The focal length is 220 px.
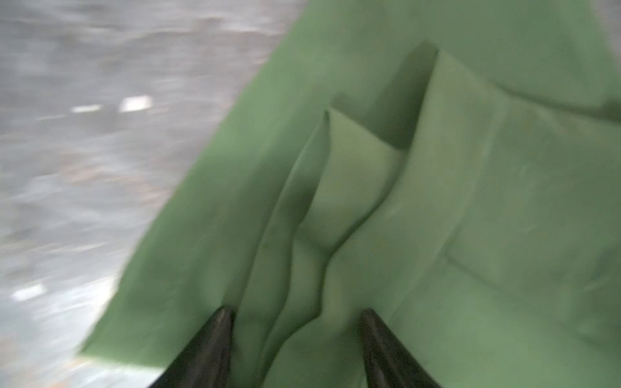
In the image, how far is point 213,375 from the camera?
7.3cm

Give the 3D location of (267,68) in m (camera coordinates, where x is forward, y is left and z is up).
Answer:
(0.089, 0.013, 0.048)

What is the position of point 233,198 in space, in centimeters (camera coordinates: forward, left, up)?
(8.8, 2.6, -0.1)

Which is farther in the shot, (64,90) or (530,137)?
(530,137)

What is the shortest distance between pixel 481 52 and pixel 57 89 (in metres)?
0.17

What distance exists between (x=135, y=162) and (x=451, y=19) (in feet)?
0.47

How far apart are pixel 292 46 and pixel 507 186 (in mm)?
113

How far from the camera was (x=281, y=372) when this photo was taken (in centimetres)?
8.6

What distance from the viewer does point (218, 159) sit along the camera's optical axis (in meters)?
0.09

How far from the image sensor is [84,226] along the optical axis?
8.2cm

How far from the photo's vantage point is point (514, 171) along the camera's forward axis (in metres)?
0.10

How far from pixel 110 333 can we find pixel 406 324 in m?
0.12

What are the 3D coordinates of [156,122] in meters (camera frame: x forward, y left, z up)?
(0.083, 0.055, 0.026)

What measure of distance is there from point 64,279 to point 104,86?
7.0cm

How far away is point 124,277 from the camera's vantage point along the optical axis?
83mm

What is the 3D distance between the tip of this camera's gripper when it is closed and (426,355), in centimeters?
5.8

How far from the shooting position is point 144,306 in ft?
0.27

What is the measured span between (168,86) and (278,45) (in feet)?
0.15

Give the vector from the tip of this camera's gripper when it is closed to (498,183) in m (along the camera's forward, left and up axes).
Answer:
(0.004, -0.091, 0.055)

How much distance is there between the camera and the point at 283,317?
8.7 cm

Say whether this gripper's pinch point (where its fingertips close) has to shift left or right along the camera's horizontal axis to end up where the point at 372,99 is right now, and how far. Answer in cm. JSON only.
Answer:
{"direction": "right", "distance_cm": 3.1}

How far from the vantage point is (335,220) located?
89 mm

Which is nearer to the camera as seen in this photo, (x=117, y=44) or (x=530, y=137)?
(x=117, y=44)
